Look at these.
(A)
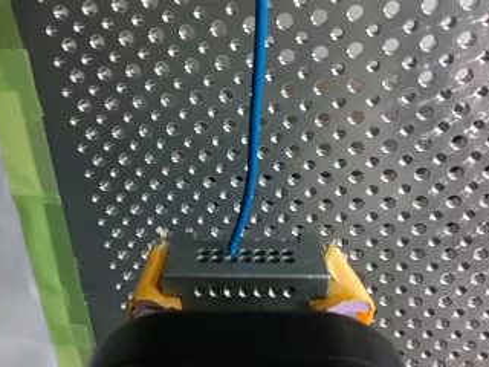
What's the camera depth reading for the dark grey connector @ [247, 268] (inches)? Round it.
4
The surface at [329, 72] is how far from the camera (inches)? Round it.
11
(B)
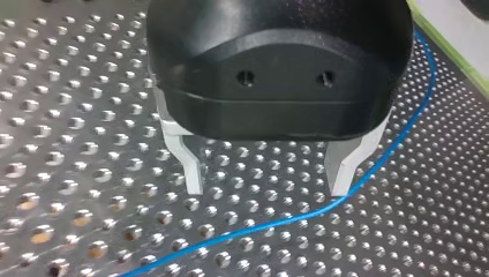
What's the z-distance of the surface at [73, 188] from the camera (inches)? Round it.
8
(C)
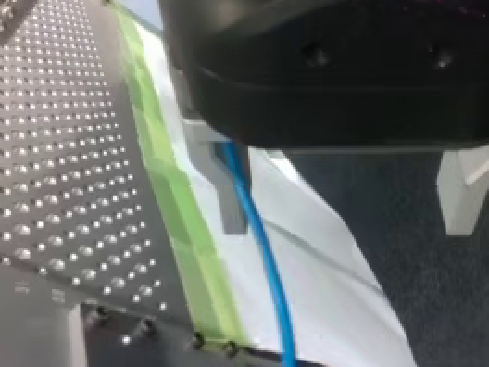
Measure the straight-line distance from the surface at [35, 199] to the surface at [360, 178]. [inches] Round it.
23
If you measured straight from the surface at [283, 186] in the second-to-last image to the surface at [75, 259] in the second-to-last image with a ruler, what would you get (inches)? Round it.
6
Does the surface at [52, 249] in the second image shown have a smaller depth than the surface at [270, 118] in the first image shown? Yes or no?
yes
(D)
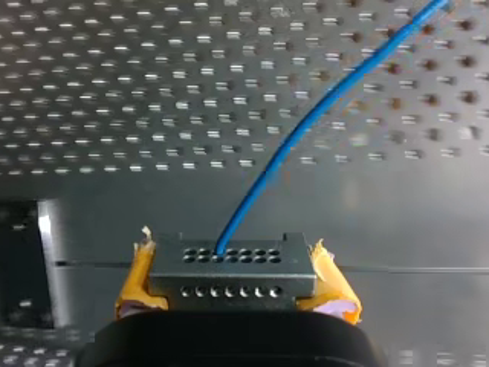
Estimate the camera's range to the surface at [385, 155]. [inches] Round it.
11
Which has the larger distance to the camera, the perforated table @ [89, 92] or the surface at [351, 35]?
perforated table @ [89, 92]
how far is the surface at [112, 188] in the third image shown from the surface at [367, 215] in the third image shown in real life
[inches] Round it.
19
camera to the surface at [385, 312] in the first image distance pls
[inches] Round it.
14
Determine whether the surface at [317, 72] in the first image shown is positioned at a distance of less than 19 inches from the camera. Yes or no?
yes
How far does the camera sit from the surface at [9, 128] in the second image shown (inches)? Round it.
8
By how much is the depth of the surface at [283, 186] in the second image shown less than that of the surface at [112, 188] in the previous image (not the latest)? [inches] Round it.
7
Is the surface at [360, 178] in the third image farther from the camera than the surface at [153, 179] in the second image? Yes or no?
yes
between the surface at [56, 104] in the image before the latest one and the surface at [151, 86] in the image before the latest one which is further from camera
surface at [151, 86] in the image before the latest one
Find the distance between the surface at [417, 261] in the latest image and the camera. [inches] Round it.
11
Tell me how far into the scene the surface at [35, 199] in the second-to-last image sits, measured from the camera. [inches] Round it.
15
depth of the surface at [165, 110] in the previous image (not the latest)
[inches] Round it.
26
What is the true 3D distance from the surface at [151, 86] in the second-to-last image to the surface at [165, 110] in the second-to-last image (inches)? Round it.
2
